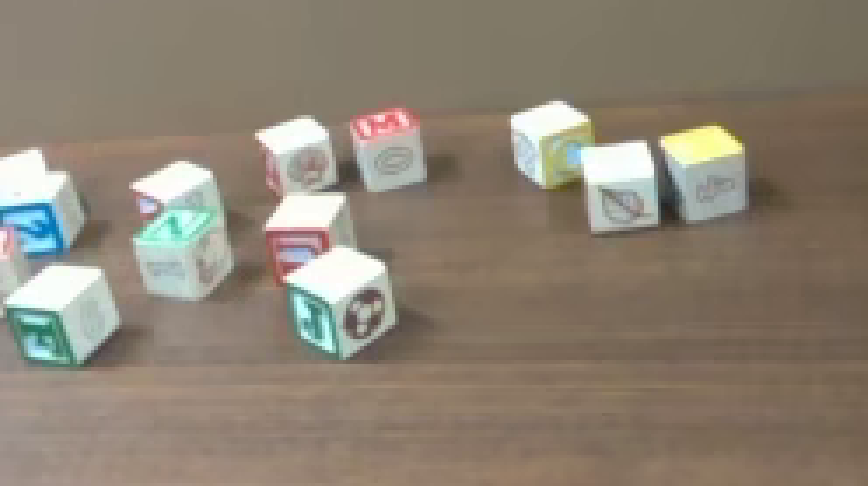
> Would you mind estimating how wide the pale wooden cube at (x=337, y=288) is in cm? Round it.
4 cm
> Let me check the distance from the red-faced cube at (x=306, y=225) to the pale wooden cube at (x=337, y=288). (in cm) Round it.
6 cm
